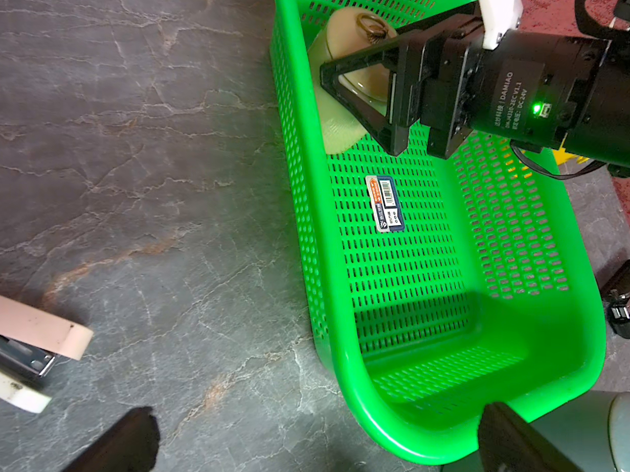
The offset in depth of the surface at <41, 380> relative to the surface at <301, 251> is -2.9 inches.
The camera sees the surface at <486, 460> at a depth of 3.7 inches.
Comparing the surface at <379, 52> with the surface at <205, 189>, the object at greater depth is the surface at <205, 189>.
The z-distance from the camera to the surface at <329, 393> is 10.6 inches.
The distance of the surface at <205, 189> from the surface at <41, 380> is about 5.8 inches.
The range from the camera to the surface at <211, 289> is 9.8 inches.
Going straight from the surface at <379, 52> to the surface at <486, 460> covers 7.8 inches.
